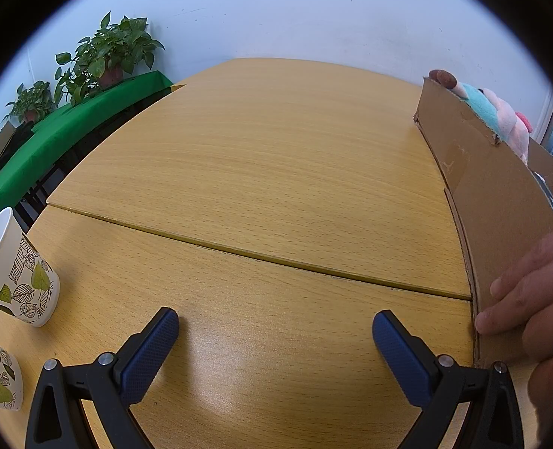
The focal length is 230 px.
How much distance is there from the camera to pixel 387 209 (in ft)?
0.513

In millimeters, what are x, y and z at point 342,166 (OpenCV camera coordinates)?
(57, -50, 188)

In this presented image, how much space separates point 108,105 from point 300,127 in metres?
0.752

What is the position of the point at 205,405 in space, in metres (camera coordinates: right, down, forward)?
(-0.032, 0.081, 0.076)

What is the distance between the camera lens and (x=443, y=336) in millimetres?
94

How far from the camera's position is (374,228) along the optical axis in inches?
5.67

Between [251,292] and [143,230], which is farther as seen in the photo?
[143,230]

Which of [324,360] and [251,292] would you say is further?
[251,292]

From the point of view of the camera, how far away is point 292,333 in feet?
0.333

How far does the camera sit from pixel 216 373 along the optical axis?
0.087 m

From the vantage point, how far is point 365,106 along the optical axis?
306 mm

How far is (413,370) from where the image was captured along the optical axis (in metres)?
0.059

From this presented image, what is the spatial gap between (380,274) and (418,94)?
2.004ft

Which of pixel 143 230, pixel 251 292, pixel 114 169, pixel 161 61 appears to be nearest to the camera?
pixel 251 292

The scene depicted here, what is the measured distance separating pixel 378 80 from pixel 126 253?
659 mm

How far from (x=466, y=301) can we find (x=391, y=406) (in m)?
0.086

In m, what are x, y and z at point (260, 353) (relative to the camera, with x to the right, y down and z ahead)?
(-0.008, 0.060, 0.095)

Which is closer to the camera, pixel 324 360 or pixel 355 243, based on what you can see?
pixel 324 360

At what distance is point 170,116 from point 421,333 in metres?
0.356

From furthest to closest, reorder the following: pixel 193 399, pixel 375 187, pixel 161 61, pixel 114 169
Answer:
pixel 161 61 → pixel 114 169 → pixel 375 187 → pixel 193 399

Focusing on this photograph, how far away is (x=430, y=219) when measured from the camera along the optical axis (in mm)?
152

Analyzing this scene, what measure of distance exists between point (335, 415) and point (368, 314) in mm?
55

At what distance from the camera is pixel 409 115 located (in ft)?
1.010
